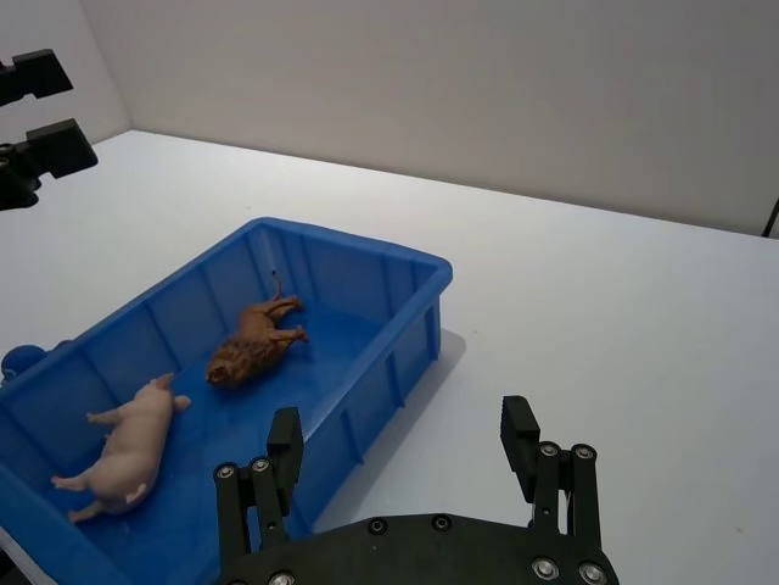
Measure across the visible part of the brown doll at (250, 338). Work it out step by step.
Physical size ≈ 3.9 cm
Edge pixels: (238, 324), (274, 363)
Size in pixels = sqrt((274 - 238)^2 + (363 - 324)^2) = 53 px
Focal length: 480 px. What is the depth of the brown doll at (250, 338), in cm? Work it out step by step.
Distance = focal length * physical size / size in pixels = 480 * 3.9 / 53 = 35.3 cm
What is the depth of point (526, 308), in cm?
37.2
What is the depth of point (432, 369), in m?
0.33
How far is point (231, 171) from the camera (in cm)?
65.2
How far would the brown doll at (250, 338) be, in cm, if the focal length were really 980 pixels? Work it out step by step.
Distance = focal length * physical size / size in pixels = 980 * 3.9 / 53 = 72.1 cm
